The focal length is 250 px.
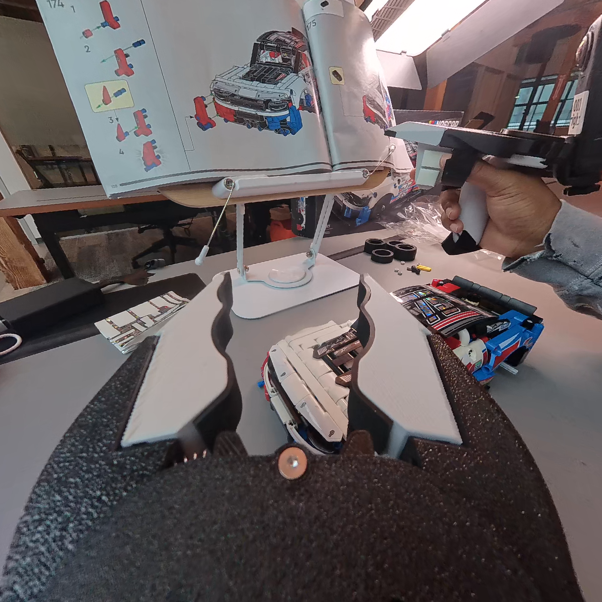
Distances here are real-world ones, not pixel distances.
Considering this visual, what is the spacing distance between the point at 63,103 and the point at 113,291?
3619 mm

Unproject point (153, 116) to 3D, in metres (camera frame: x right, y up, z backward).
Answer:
(-0.142, 0.177, -0.242)

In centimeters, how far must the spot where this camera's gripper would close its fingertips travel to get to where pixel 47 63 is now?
400.1

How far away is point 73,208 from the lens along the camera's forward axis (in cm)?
122.0

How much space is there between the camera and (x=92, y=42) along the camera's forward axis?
225 millimetres

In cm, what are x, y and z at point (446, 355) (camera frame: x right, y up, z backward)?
(4.8, -1.8, -8.3)

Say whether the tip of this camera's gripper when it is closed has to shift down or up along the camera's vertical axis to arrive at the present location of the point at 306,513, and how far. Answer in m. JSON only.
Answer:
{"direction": "down", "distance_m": 0.052}

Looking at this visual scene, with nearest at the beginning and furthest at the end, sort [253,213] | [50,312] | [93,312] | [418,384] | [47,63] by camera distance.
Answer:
1. [418,384]
2. [50,312]
3. [93,312]
4. [253,213]
5. [47,63]

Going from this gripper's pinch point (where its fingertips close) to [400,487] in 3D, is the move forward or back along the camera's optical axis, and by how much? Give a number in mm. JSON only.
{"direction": "back", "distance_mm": 104}

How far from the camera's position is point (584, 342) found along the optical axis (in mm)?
292

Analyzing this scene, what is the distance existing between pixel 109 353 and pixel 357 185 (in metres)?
0.386

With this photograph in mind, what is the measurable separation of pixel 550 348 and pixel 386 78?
598 millimetres

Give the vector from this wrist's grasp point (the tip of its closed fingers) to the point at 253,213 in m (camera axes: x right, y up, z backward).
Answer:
(-0.395, 0.722, -1.962)

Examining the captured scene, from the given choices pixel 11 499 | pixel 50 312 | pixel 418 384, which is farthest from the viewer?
pixel 50 312

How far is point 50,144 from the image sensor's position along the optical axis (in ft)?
8.597

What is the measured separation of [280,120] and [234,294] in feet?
0.771

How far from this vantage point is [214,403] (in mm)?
67

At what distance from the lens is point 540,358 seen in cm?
27.2

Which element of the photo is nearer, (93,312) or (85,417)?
(85,417)

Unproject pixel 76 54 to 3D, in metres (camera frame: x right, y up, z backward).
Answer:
(-0.199, 0.219, -0.224)

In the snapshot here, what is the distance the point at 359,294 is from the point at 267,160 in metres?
0.231

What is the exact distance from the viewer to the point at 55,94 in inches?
98.70

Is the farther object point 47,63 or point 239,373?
point 47,63

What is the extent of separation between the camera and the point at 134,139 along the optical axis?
24.0 cm

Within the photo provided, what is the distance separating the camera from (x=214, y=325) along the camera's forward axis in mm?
95

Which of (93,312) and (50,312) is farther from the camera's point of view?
(93,312)

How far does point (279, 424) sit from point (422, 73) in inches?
31.01
